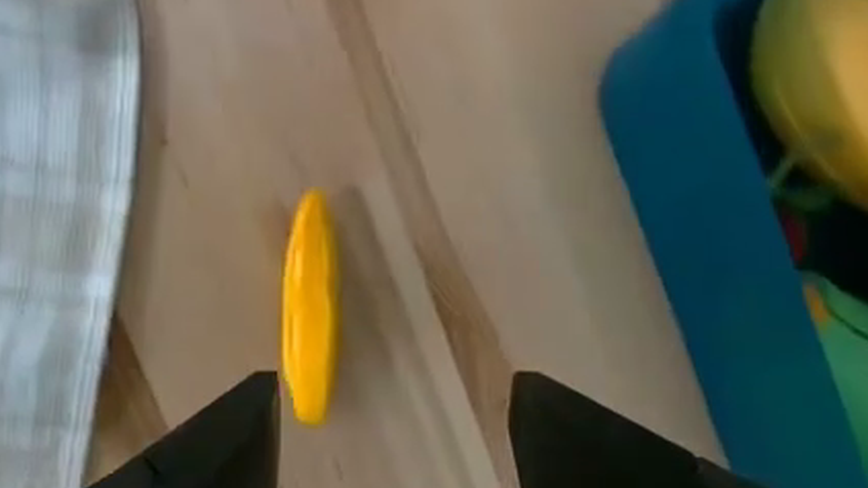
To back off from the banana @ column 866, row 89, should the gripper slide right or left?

left

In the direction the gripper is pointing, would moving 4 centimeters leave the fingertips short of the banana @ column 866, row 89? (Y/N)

Y.

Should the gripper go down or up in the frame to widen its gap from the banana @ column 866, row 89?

down

